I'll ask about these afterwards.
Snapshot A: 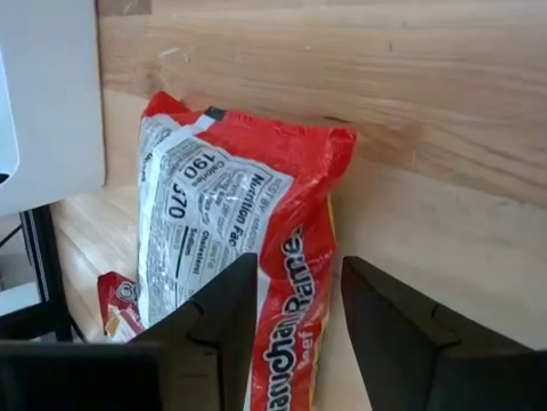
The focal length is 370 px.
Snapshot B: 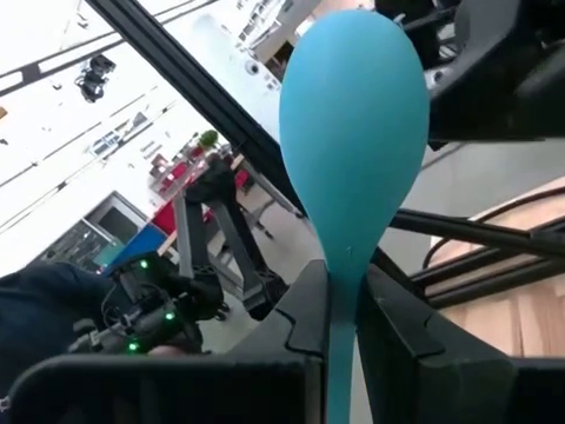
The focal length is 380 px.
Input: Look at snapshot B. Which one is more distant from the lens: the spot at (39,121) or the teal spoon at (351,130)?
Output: Probably the spot at (39,121).
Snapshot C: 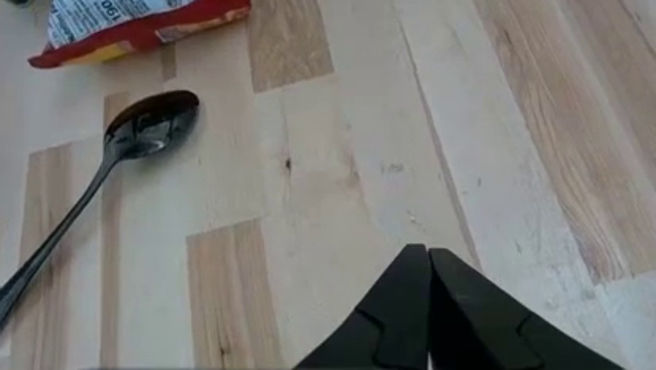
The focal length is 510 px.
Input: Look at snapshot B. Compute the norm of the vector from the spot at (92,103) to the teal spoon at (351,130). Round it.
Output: Around 476 centimetres.
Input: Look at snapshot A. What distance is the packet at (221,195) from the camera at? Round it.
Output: Maybe 12 centimetres.
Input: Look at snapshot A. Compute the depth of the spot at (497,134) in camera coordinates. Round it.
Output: Its depth is about 9 centimetres.
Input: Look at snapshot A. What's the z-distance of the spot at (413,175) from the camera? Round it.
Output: It's roughly 11 centimetres from the lens.
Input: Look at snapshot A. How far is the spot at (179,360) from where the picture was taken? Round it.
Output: The camera is 4 centimetres from the spot at (179,360).
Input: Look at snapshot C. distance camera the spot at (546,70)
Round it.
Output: Estimated at 26 centimetres.
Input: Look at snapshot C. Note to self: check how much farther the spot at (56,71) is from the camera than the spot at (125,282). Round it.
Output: by 7 centimetres
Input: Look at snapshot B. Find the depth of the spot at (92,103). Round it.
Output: The camera is 422 centimetres from the spot at (92,103).
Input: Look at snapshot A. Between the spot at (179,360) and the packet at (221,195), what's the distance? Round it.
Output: It comes to 8 centimetres.
